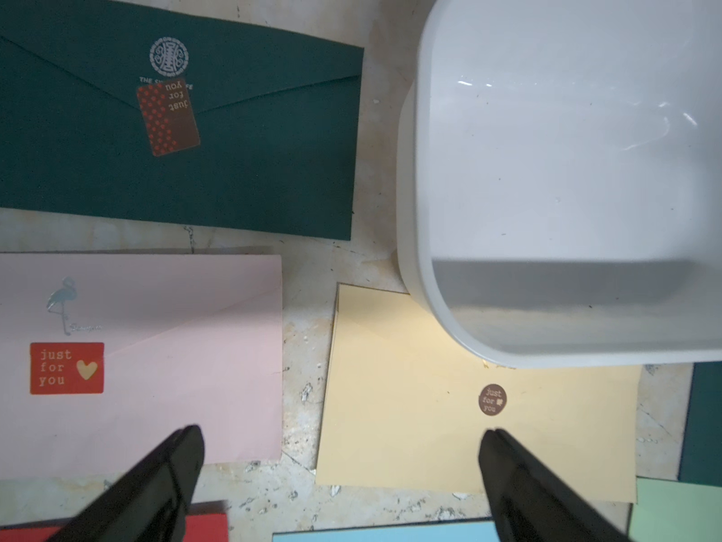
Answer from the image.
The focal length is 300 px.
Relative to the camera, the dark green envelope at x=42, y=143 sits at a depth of 16 centimeters.
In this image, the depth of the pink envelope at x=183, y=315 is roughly 17 centimeters.
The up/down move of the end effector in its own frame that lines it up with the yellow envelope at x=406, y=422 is 8 centimeters down.
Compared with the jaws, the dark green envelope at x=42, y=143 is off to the left.
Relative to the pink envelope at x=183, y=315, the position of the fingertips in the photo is lower.
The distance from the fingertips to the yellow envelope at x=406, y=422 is 11 centimeters.
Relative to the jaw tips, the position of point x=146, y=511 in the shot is lower.
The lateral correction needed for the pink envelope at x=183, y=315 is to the left.
